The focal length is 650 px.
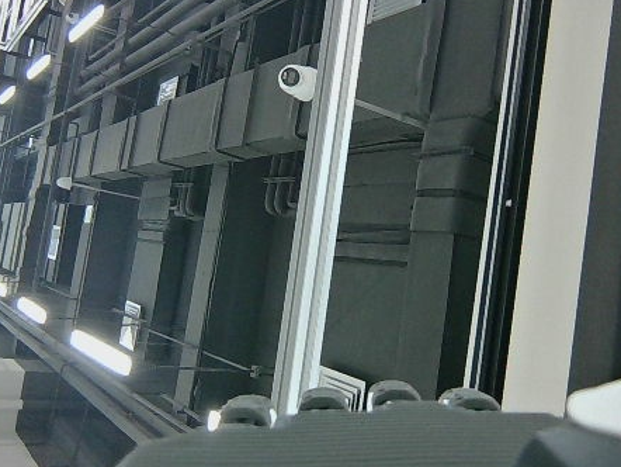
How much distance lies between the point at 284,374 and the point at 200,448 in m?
0.79

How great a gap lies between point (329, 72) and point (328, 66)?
11 millimetres

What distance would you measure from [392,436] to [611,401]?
3.7 centimetres

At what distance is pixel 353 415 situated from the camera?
4.76 inches

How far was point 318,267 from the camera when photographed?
892 mm

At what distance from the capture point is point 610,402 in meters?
0.09

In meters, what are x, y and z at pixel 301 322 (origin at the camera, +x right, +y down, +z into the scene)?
(-0.012, 0.121, 0.888)

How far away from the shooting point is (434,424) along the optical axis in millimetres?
113

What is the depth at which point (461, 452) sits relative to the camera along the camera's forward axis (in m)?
0.10

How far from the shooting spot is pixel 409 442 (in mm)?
105

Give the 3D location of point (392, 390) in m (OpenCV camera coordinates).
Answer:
(0.023, 0.044, 0.184)

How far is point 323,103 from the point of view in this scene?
0.92m

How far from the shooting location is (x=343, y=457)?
0.10 m

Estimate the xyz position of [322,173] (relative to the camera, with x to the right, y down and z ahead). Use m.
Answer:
(0.017, -0.084, 0.913)

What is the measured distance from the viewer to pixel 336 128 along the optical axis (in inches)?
36.06
